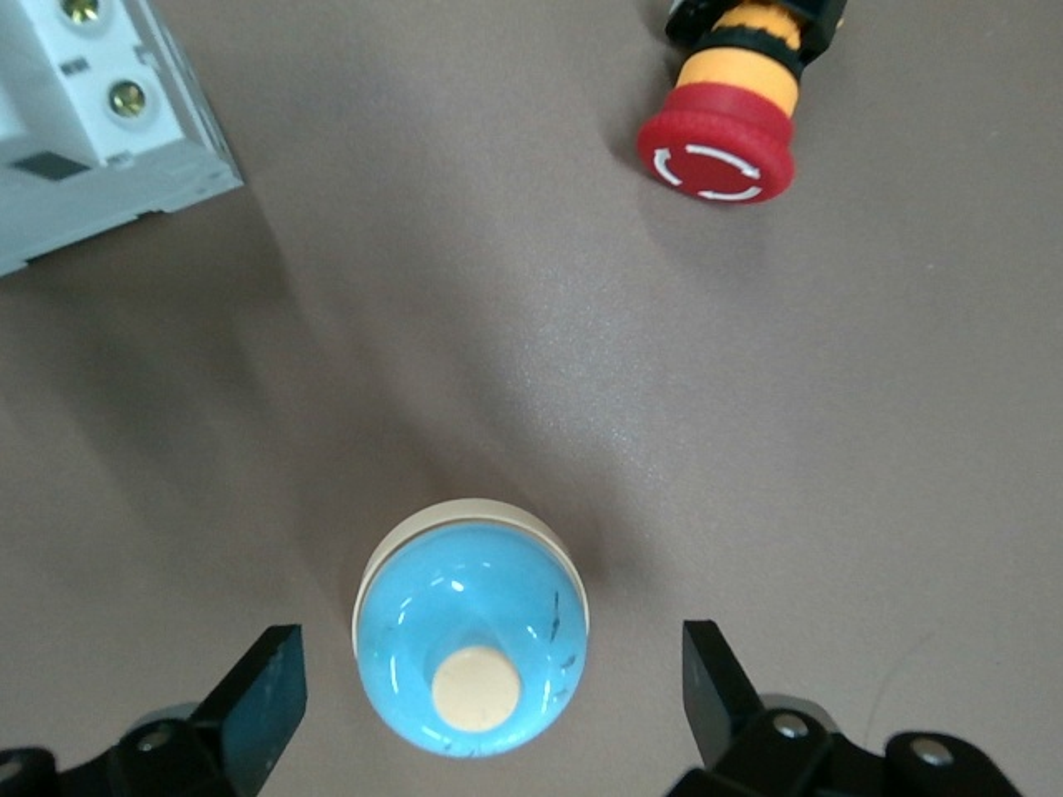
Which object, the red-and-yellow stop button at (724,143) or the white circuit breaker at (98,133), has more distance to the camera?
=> the red-and-yellow stop button
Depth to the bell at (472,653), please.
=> 143 mm
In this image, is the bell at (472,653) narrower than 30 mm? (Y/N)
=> N
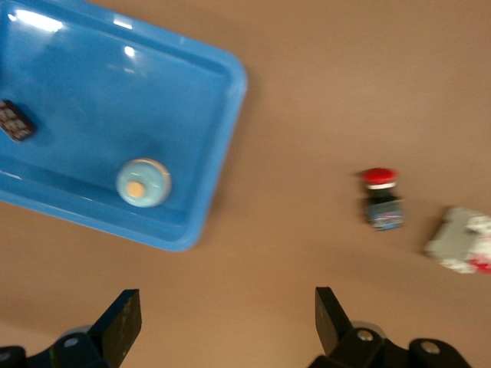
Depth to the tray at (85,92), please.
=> 377 mm
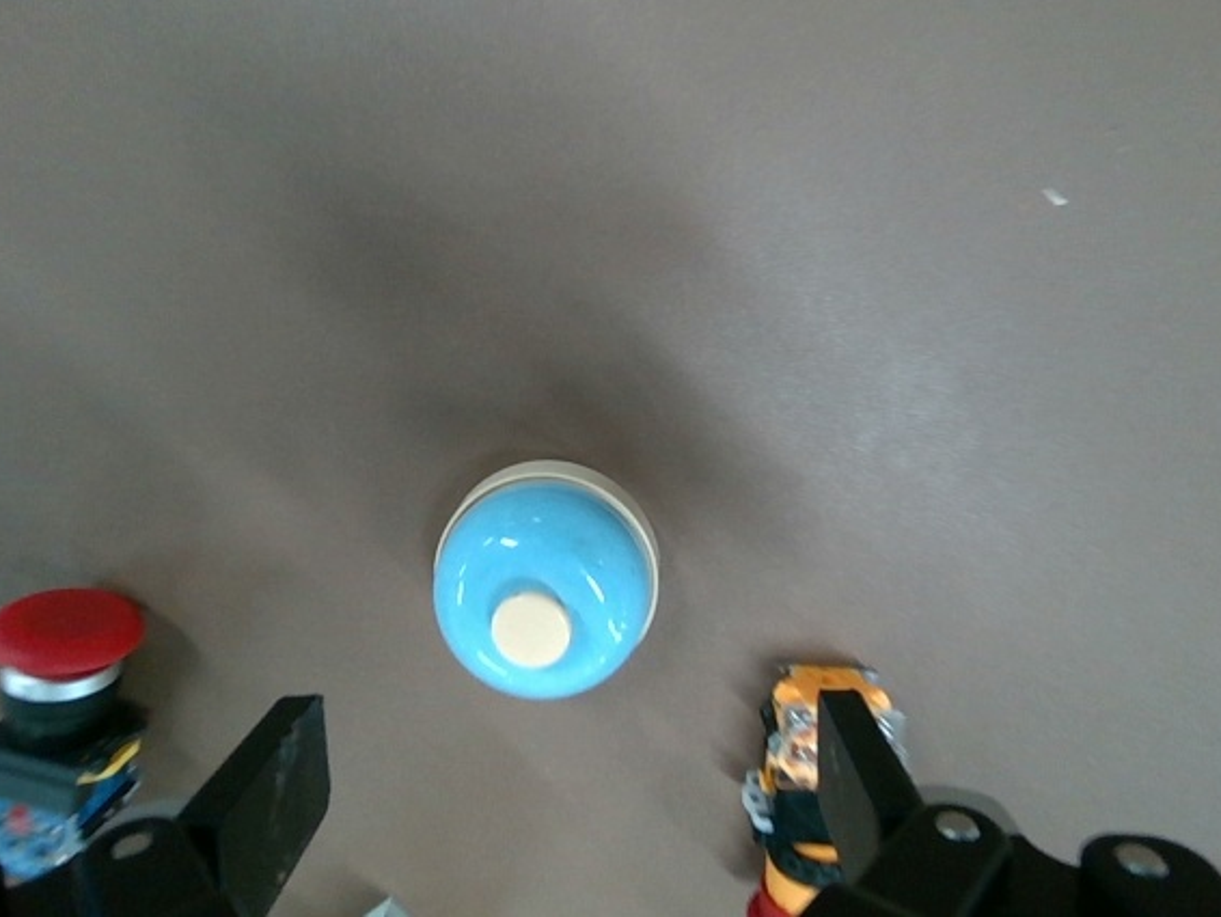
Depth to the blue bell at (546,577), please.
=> 206 mm
